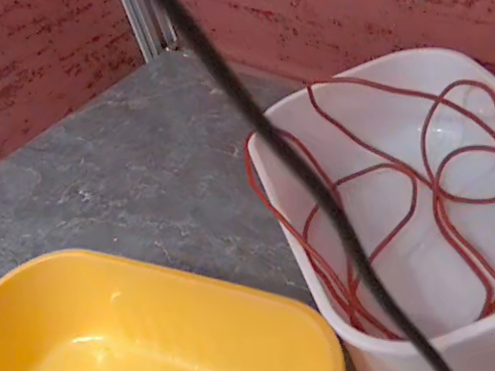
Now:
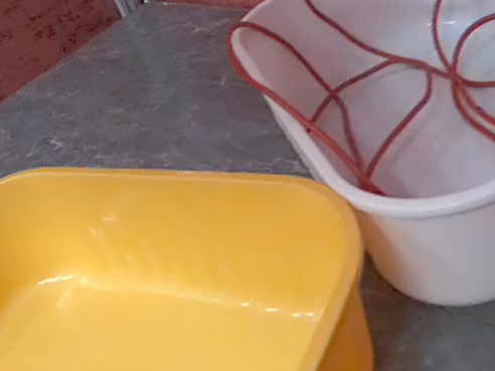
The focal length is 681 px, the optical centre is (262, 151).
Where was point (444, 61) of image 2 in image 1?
[428, 171]
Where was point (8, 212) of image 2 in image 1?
[52, 284]
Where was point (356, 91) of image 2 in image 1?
[352, 188]
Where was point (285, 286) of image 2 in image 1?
out of view
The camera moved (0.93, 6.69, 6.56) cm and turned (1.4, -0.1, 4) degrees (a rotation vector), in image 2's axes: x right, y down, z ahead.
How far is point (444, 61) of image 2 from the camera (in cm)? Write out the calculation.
In image 1: (428, 171)
Lens distortion: small, but non-square pixels can throw off triangulation
Estimated depth ≈ 40.3 cm
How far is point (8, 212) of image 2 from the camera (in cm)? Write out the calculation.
In image 1: (52, 284)
Lens distortion: small, but non-square pixels can throw off triangulation
Estimated depth ≈ 36.7 cm
